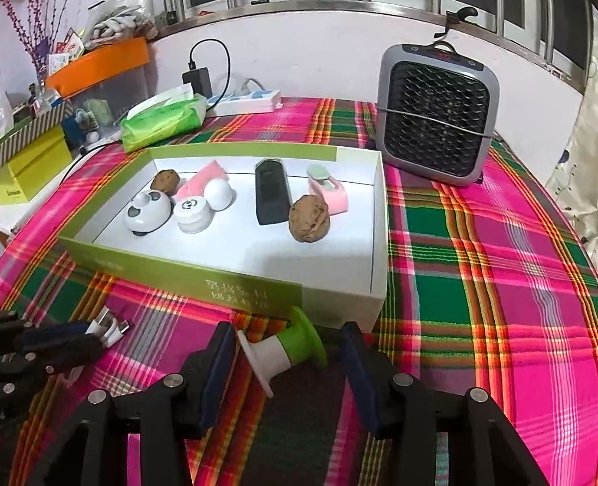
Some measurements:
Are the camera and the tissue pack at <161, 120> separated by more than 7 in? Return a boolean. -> true
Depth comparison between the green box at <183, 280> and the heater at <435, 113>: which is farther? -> the heater
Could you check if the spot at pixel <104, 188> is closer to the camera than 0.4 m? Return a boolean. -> true
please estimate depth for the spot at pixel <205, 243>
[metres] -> 0.187 m
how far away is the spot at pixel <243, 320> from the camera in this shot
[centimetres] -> 14.3 cm
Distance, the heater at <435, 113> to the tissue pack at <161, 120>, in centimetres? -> 37.3 cm
